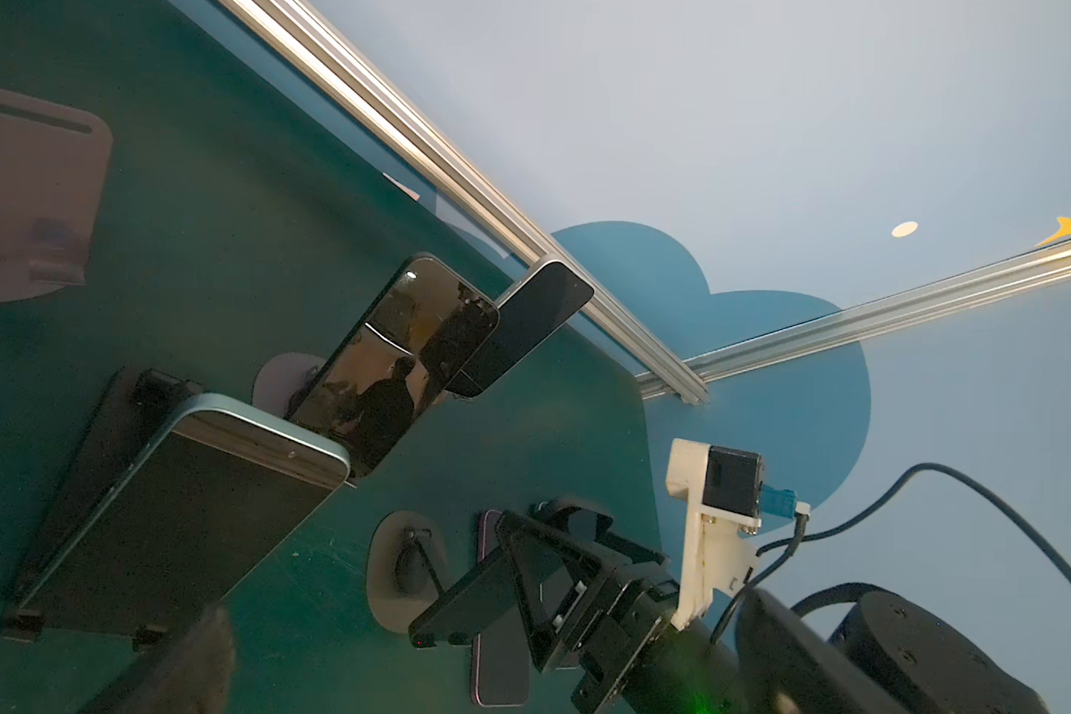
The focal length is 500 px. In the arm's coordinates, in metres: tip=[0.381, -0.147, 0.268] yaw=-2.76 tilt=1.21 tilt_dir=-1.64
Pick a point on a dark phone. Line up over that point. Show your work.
Dark phone: pixel (500, 646)
Spot straight below the gripper: (67, 640)
Gap right in the picture ≈ 0.318 m
Gap up in the picture ≈ -0.004 m
Picture right, in the arm's axes = (cos(yaw), sin(yaw)) = (cos(-2.76), sin(-2.76)) = (-0.928, -0.372)
Picture up, in the arm's axes = (-sin(yaw), cos(yaw)) = (0.372, -0.928)
Move = gap right × picture right + gap up × picture up = 0.318 × (-0.928, -0.372) + (-0.004) × (0.372, -0.928) = (-0.297, -0.115) m
New position = tip + move = (0.381, -0.147) + (-0.297, -0.115) = (0.084, -0.262) m
Length of the move = √((-0.297)² + (-0.115)²) = 0.318 m
Lined up before the move (within 0.02 m)? 0.318 ≥ 0.02, so no
